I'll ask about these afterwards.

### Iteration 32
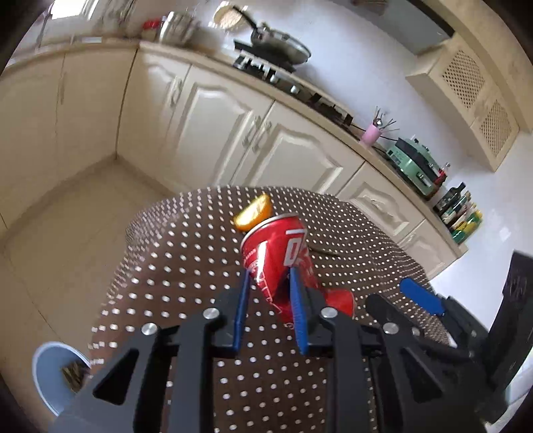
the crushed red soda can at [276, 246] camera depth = 5 inches
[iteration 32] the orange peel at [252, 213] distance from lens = 8 inches
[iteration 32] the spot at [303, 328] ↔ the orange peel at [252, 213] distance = 5 inches

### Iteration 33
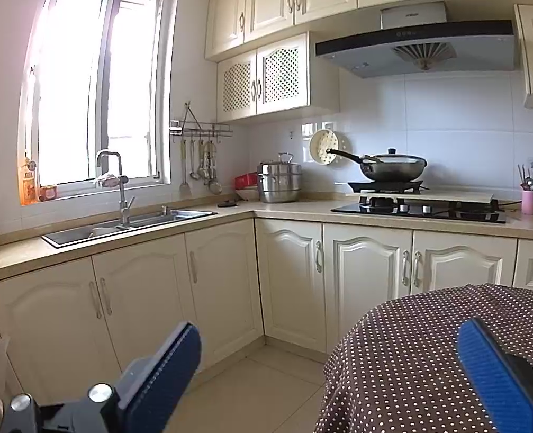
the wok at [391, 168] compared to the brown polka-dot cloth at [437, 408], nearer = The brown polka-dot cloth
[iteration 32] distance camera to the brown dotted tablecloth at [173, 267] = 6 inches
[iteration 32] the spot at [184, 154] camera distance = 35 inches
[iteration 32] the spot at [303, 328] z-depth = 3 inches
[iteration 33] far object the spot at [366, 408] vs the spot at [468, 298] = The spot at [468, 298]
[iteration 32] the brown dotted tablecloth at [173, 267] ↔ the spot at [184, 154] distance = 35 inches
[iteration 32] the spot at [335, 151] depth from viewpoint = 28 inches
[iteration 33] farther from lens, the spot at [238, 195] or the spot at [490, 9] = The spot at [238, 195]
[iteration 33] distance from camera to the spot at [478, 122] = 53 inches
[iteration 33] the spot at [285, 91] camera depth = 69 inches
